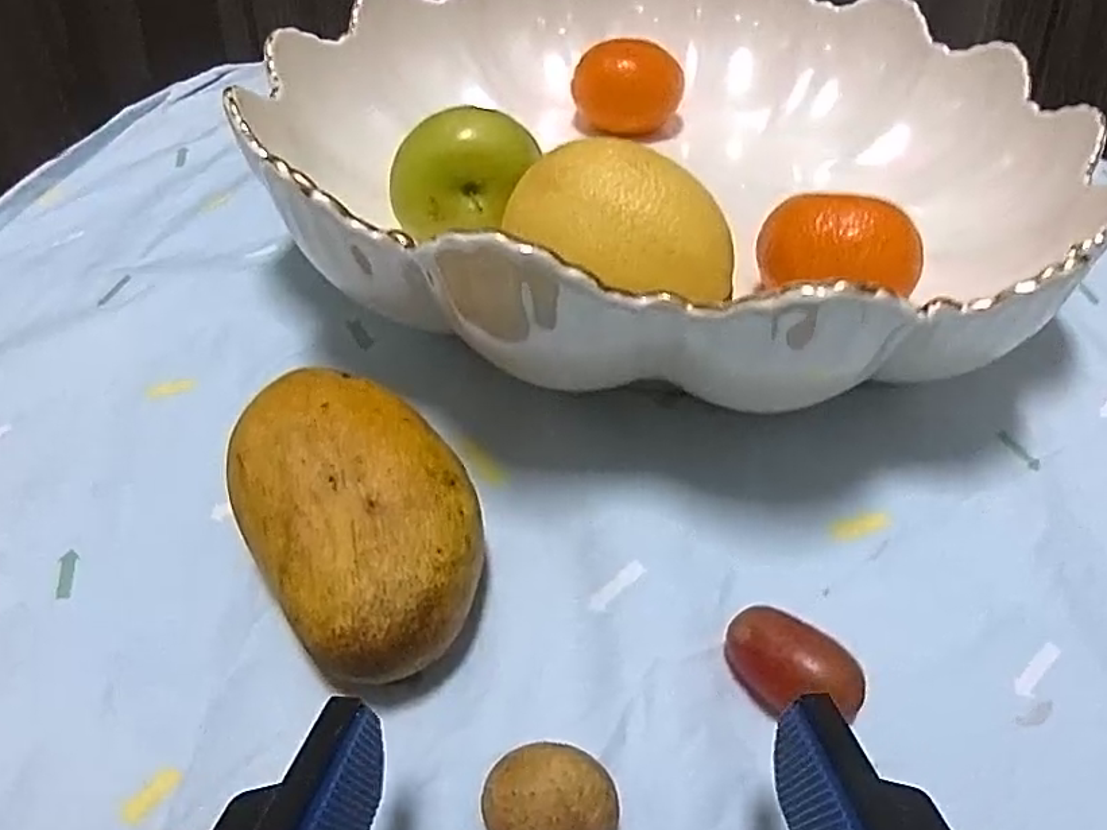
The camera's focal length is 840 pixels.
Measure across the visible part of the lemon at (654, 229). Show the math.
Physical size ≈ 5.6 cm
Edges: (533, 167), (733, 271)
Size in pixels = √((733 - 533)² + (271 - 167)²) = 225 px
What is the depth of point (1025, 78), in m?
0.252
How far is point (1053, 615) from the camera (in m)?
0.168
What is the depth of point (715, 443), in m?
0.205
